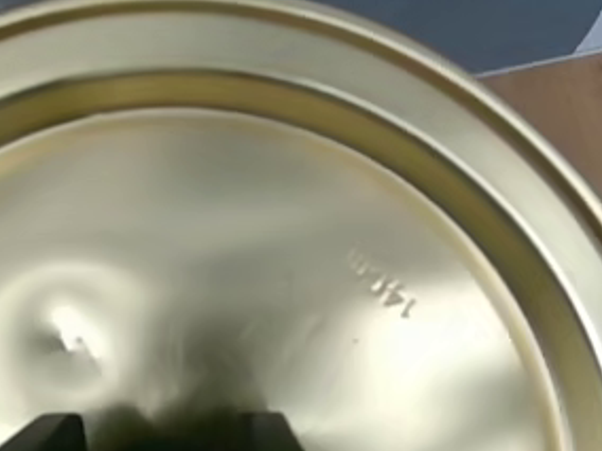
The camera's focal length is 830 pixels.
Tell me how far into the scene the lid at [198, 259] sits, measured from the camera. Give it in inches.
=> 5.8 inches from the camera.
Straight-line distance, the surface at [282, 299] to the lid at [198, 259] (inches)?
=> They're about 0.7 inches apart.
I'd like the distance from the camera to the surface at [312, 333]. Give it in inches.
=> That's 5.9 inches.
Estimate how far from the lens the surface at [282, 299] is. Give it in inches.
=> Close to 5.9 inches.
distance from the surface at [253, 278] to the surface at [350, 401] (inches)?
=> About 1.1 inches apart.
I want to know how far the surface at [215, 327] is from the surface at [92, 316]. Give it in inches.
=> Roughly 0.9 inches in a straight line.
Camera distance of the surface at [350, 401] (inches)?
=> It's about 5.8 inches away.
